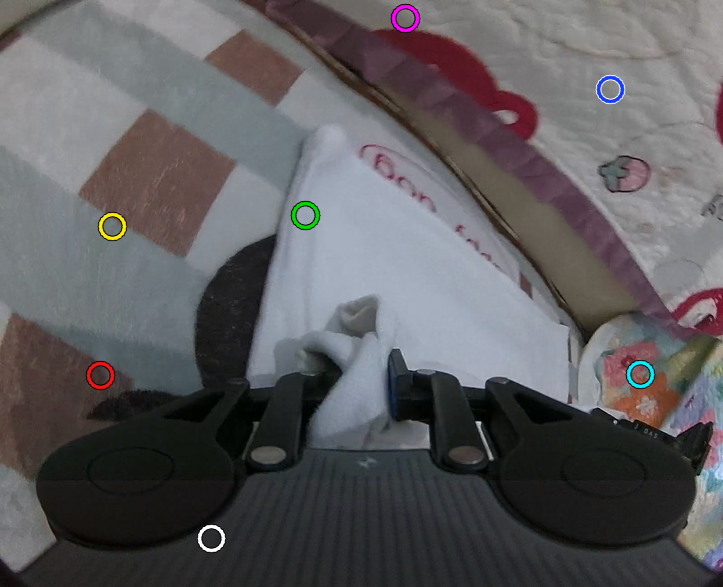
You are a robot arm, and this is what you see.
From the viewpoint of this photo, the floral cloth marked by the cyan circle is 616 millimeters away.
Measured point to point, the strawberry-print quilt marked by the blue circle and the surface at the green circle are 327 millimeters apart.
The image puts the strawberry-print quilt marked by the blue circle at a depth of 235 millimeters.
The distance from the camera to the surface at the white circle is 37 millimeters.
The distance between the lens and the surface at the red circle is 105 millimeters.
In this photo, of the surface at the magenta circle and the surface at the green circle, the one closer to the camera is the surface at the green circle.
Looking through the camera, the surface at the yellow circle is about 124 millimeters away.
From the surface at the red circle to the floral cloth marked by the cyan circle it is 973 millimeters.
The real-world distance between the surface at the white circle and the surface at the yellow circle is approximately 145 millimeters.
